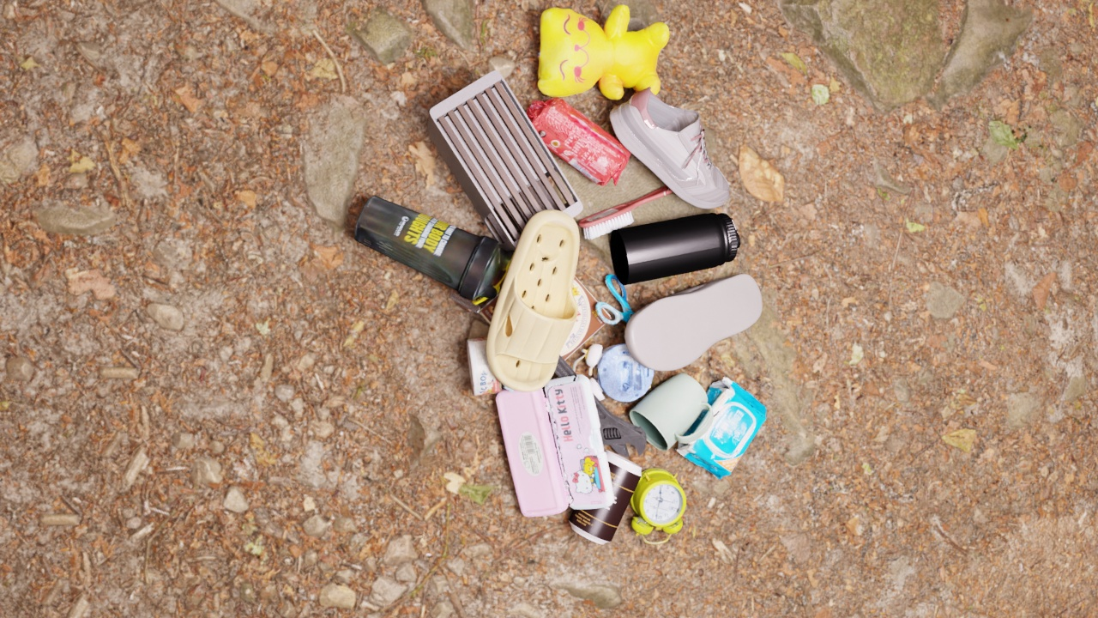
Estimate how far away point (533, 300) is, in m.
1.036
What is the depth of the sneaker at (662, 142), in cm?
118.2
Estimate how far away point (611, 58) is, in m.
1.141
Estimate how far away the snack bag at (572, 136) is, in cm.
118.1
